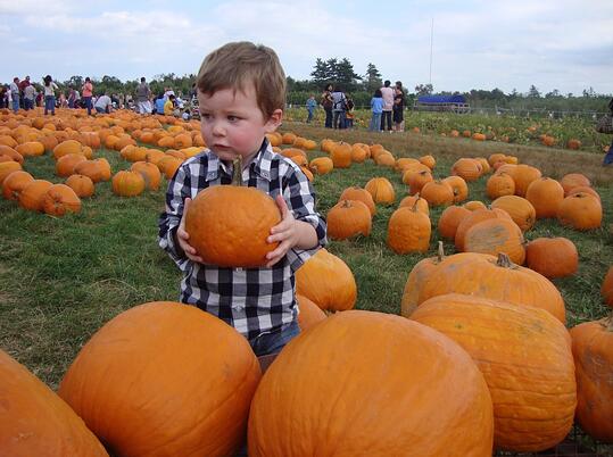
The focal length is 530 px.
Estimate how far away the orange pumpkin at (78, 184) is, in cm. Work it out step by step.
Edges: (71, 175), (92, 195)
Real span ~ 37.6 cm
Span in pixels = sqrt((92 - 71)**2 + (195 - 175)**2) = 29 px
Distance = focal length * real span / span in pixels = 530 * 37.6 / 29 = 687.2 cm
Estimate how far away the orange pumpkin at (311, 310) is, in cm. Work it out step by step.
Edges: (302, 295), (302, 330)
Real span ~ 17.6 cm
Span in pixels = 330 - 295 = 35 px
Distance = focal length * real span / span in pixels = 530 * 17.6 / 35 = 266.5 cm
